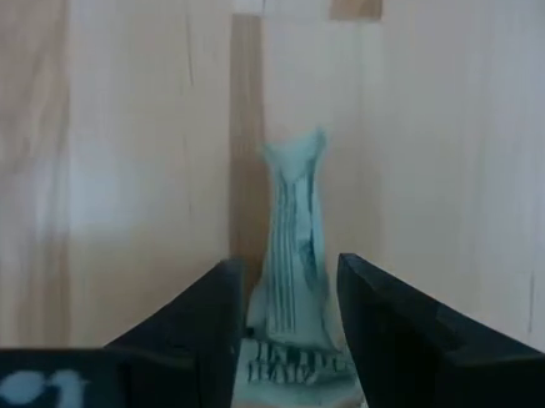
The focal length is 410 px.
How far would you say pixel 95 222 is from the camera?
10.9cm

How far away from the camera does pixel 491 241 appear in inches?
4.89

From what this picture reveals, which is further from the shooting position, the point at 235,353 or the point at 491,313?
the point at 491,313

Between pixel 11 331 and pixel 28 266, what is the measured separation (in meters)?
0.018

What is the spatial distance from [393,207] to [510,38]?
0.063 m

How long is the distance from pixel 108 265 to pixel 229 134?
0.050m

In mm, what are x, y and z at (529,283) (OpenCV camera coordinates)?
(79, 25, 126)

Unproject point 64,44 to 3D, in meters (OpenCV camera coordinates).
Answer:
(-0.057, -0.044, 0.108)

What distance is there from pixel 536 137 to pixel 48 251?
147 millimetres

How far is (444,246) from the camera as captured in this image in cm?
12.2

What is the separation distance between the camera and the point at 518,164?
125 mm

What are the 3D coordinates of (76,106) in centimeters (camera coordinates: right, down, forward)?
(-5.4, -2.7, 10.8)

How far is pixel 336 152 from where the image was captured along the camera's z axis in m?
0.118

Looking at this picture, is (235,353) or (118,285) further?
(118,285)

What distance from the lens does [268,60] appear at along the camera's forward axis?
0.115m

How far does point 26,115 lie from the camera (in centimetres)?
10.7

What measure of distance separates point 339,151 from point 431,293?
0.166 ft

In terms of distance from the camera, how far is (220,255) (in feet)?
0.373

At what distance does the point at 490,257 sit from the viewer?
124mm

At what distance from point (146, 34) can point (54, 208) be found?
54 mm

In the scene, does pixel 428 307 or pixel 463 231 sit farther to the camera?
pixel 463 231
